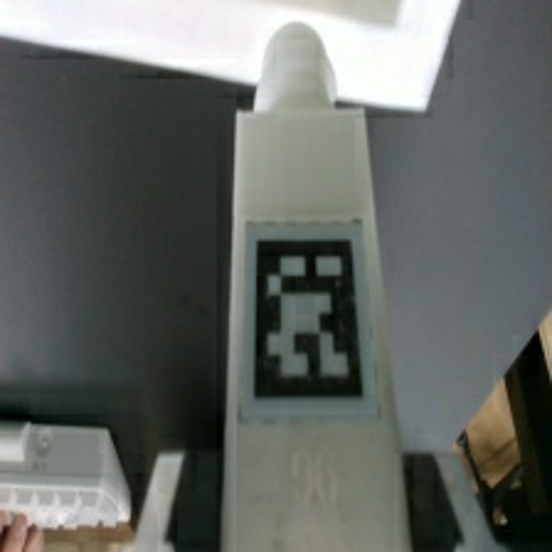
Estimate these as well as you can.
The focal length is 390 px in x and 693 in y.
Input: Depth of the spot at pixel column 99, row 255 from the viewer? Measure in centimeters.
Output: 25.1 centimeters
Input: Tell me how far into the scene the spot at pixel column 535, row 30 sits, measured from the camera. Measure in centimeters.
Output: 18.0 centimeters
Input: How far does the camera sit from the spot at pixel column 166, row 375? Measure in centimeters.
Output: 32.7 centimeters
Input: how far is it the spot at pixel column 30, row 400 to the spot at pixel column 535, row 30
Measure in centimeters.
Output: 39.6 centimeters
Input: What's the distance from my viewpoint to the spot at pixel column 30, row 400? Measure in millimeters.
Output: 344 millimeters
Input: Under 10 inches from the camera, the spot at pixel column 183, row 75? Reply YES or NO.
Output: YES
